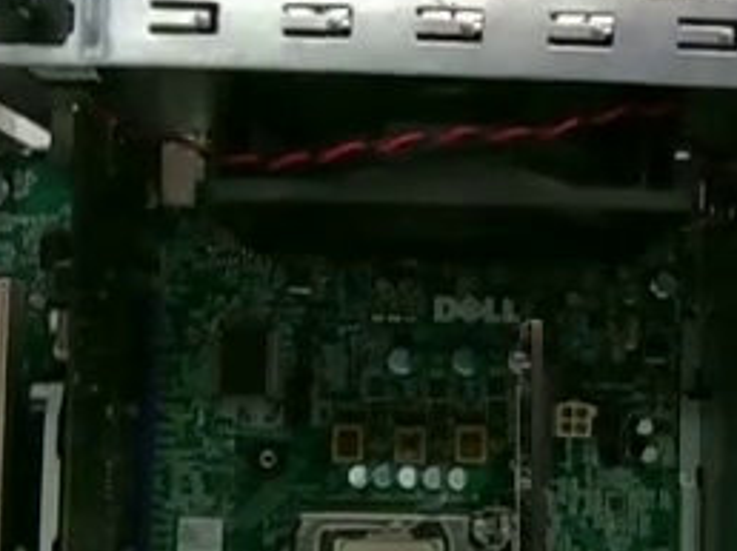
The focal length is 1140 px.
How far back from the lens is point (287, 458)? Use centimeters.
Roughly 34.1 centimeters.
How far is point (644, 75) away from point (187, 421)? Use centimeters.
Roughly 20.0 centimeters.
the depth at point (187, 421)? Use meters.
Roughly 0.344 meters.
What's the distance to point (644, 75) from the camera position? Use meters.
Roughly 0.191 meters.
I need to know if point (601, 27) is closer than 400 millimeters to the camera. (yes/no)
Yes.
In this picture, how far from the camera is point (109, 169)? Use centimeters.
Roughly 30.2 centimeters.
